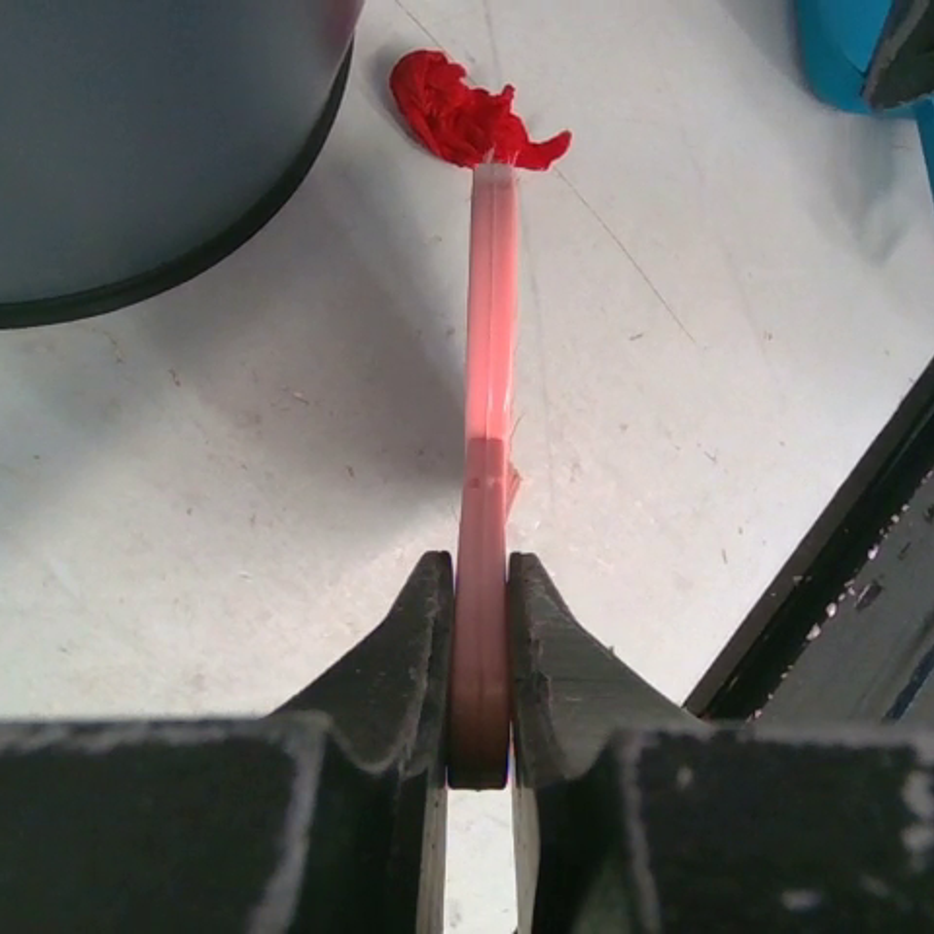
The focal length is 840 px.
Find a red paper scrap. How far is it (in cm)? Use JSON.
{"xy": [464, 115], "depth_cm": 28.5}
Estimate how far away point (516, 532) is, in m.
0.30
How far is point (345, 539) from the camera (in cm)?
28.2
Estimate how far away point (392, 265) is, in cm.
29.0
